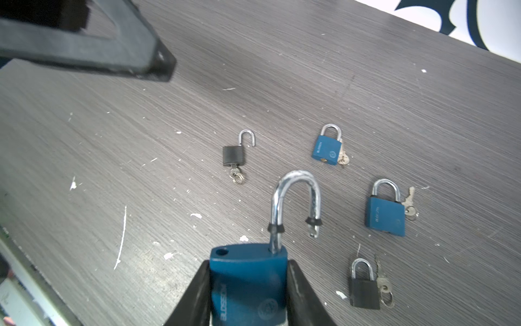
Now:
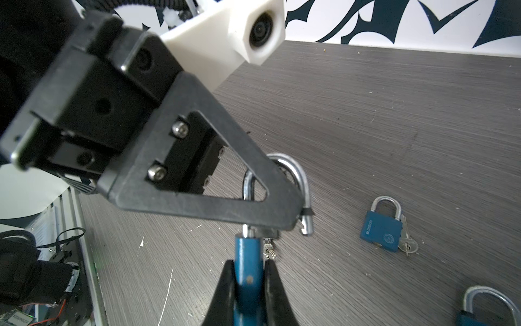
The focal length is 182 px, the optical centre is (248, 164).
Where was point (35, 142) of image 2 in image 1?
moved
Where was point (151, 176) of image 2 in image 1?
moved
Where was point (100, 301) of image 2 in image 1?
[20, 256]
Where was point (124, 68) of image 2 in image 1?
out of view
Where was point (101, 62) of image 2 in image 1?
moved
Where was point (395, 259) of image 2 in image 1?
[334, 169]
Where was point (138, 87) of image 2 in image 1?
moved
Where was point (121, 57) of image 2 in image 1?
moved
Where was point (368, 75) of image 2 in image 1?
[321, 17]
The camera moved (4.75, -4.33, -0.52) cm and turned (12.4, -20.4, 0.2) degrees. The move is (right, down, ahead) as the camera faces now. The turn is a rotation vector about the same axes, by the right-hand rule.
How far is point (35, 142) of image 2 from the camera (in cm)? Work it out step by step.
Same point in image 1: it moved, so can't triangulate
Depth by eye ≈ 6.4 cm
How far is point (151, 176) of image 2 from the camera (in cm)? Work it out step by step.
Same point in image 1: it moved, so can't triangulate
Depth by eye ≈ 7.9 cm
